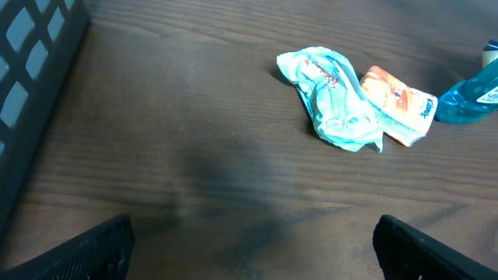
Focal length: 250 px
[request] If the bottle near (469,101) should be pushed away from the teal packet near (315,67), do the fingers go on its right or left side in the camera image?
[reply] left
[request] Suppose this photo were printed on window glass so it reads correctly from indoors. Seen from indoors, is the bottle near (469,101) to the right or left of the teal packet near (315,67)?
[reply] right
